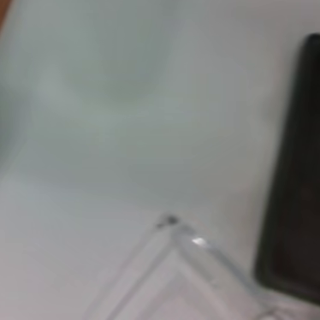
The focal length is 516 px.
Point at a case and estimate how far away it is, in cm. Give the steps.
Location: (313, 183)
Endpoints: (304, 41), (304, 299)
Span in the image = 299 - 41 = 258 px
True span ≈ 15.3 cm
Distance = focal length × true span / span in the image = 516 × 15.3 / 258 = 30.6 cm
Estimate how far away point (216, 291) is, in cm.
28.4
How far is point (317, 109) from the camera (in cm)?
31.3
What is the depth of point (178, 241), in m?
0.293
